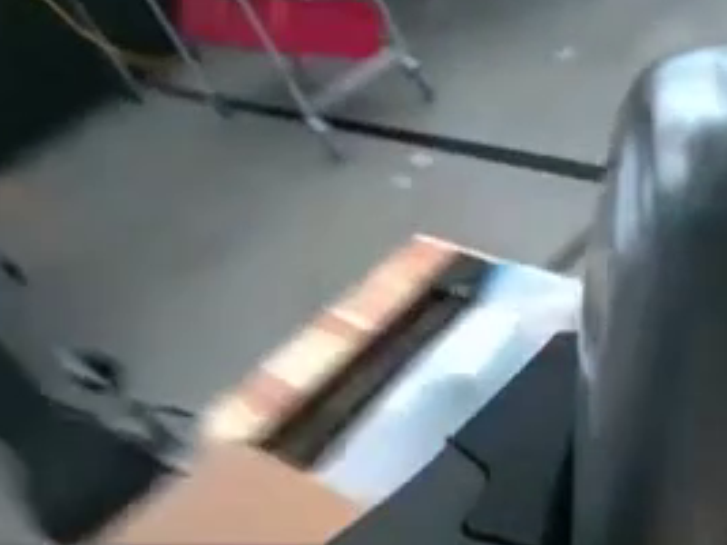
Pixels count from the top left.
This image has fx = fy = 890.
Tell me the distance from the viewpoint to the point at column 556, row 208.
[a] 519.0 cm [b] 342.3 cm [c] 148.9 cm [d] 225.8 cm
d
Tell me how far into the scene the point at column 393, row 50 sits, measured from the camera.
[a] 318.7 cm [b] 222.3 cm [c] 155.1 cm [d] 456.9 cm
a
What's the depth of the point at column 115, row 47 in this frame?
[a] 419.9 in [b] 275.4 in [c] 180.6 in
c
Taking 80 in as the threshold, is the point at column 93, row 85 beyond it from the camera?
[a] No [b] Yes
b
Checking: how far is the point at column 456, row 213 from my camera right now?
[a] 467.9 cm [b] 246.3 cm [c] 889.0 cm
b
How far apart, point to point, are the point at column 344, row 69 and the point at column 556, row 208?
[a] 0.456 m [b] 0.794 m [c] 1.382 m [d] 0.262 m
c
